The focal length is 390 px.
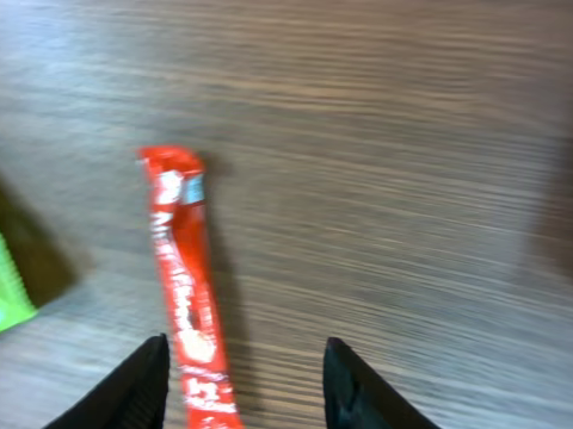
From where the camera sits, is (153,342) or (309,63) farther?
(309,63)

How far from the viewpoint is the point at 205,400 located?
200 mm

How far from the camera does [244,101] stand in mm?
179

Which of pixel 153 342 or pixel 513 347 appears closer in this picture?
pixel 153 342

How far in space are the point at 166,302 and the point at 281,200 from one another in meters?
0.080

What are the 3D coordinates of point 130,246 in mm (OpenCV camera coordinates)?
(-81, 16, 194)

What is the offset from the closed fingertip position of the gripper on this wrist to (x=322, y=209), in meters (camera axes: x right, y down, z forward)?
(0.027, -0.037, 0.091)

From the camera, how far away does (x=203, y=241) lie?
18.9 centimetres

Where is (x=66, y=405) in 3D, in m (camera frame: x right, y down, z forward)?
(-0.128, 0.111, 0.211)

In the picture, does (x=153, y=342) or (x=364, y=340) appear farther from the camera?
(x=364, y=340)

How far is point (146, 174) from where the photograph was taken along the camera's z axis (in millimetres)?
187

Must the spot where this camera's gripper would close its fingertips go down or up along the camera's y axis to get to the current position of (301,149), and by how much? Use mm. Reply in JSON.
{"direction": "up", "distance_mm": 65}

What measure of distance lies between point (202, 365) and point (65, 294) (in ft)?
0.278

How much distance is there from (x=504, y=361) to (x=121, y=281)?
19.2 cm

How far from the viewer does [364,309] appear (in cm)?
19.2

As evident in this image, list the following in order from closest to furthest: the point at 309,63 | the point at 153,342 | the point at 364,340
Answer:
1. the point at 153,342
2. the point at 309,63
3. the point at 364,340

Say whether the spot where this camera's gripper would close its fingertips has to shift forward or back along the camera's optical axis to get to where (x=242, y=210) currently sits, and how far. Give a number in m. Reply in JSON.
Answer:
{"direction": "forward", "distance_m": 0.093}

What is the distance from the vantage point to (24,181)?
191 mm

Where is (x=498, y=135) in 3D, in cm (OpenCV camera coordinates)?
(9.1, -3.4, 17.7)

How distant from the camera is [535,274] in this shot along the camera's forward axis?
0.186 m

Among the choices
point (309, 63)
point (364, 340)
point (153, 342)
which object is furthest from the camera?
point (364, 340)

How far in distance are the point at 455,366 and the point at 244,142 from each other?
0.485ft

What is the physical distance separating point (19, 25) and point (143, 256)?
131 mm

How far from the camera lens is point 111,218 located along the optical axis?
19.2cm

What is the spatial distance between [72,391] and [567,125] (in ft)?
0.919

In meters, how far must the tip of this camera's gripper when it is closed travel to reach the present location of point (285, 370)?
0.115

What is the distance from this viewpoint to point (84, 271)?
0.197 m
